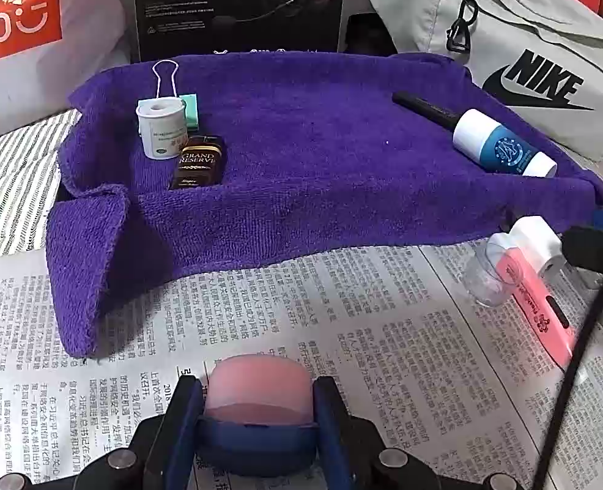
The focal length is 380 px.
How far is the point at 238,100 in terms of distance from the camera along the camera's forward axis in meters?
0.287

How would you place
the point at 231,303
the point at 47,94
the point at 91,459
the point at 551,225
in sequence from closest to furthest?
1. the point at 91,459
2. the point at 231,303
3. the point at 551,225
4. the point at 47,94

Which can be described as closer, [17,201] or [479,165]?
[17,201]

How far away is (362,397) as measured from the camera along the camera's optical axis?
124 mm

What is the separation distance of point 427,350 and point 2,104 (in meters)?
0.354

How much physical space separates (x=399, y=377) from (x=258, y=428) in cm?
6.1

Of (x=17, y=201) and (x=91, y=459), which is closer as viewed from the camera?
(x=91, y=459)

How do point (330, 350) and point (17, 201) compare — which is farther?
point (17, 201)

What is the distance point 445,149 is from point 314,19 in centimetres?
20.4

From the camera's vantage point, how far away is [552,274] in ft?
0.573

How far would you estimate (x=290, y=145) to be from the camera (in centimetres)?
23.6

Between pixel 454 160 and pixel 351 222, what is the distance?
13.6 centimetres

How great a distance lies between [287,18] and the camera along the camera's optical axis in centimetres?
33.7

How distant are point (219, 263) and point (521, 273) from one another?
143 mm

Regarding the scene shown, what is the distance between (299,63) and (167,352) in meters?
0.271

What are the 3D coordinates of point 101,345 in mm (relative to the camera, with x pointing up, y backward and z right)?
(-37, -125, -76)

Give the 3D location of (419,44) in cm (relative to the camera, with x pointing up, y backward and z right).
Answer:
(21.6, -34.9, 13.1)

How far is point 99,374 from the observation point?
0.381 ft

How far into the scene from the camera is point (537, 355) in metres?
0.144

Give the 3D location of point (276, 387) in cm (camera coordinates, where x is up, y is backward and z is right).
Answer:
(-4.2, -10.5, -0.7)

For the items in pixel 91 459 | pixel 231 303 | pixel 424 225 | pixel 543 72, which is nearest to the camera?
pixel 91 459

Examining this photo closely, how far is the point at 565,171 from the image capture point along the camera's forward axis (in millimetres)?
230

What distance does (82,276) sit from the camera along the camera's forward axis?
0.369 feet
